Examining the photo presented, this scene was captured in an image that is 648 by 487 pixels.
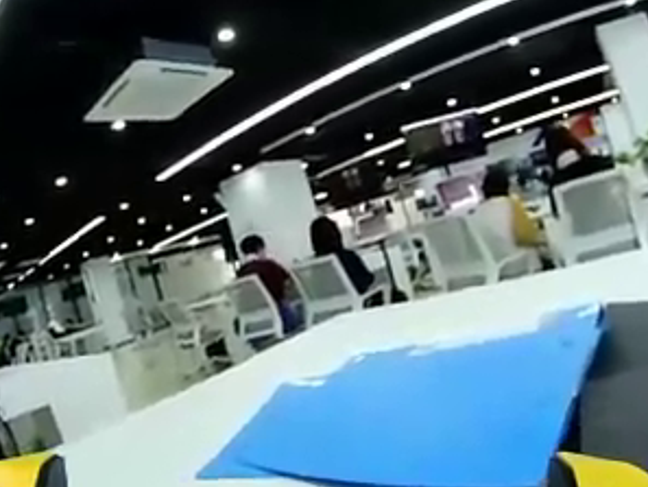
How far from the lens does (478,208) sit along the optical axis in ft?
9.809

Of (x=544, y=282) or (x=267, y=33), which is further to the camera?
(x=267, y=33)

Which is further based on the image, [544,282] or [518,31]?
[518,31]

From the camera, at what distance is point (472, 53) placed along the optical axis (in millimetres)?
5258

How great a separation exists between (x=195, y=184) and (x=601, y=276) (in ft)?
17.442

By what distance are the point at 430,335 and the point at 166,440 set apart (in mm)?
448

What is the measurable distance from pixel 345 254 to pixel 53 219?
4.086 m

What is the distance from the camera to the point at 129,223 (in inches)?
210.43

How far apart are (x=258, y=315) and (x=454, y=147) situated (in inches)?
85.01

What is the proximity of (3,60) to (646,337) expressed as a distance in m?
3.839

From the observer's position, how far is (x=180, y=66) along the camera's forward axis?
11.282 ft

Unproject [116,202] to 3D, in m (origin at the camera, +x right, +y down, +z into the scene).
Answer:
(-2.574, -0.533, 5.326)

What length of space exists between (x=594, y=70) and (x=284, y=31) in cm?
472.8

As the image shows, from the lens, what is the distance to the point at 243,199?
5.368 meters

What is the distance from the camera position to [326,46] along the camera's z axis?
4.363 meters

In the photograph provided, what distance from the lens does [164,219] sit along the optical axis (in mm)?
5411

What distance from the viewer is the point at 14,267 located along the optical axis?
4.991 meters

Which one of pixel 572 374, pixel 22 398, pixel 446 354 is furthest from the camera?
pixel 22 398

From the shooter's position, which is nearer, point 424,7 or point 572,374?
point 572,374

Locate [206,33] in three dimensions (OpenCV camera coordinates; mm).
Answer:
(-969, -1777, 3513)

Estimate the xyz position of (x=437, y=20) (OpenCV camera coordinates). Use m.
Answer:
(1.161, -2.234, 4.156)

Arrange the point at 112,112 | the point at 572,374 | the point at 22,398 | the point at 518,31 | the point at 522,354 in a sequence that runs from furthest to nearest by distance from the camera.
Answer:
the point at 518,31, the point at 112,112, the point at 22,398, the point at 522,354, the point at 572,374

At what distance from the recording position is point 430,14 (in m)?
4.239
